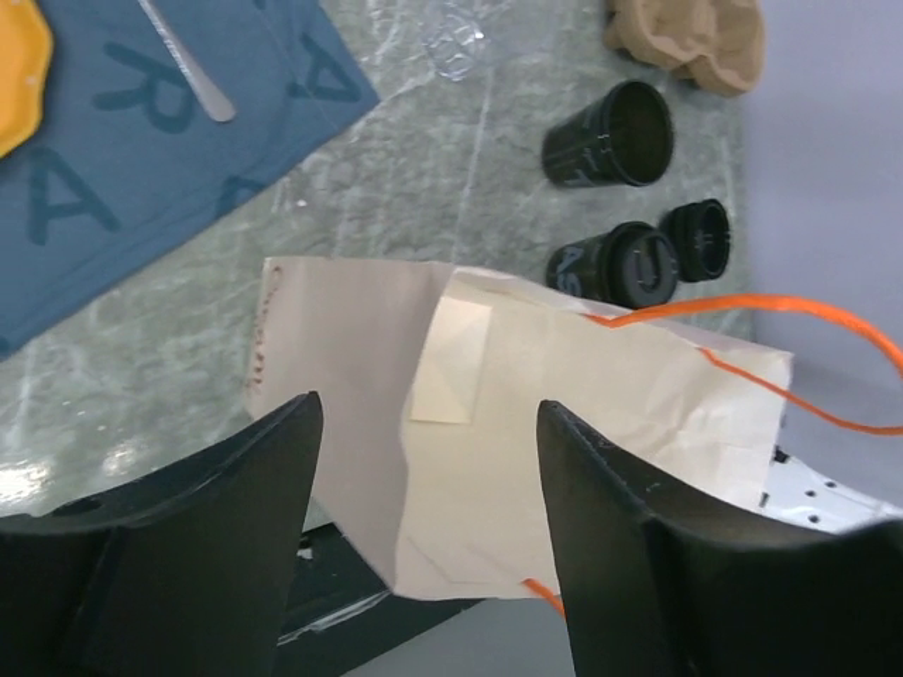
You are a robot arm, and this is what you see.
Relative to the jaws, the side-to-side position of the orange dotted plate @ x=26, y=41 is 24 centimeters to the left.
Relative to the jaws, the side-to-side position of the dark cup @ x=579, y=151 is 12 centimeters to the right.
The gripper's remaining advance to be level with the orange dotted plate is 25 centimeters.
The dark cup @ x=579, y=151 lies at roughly 49 centimeters from the camera.
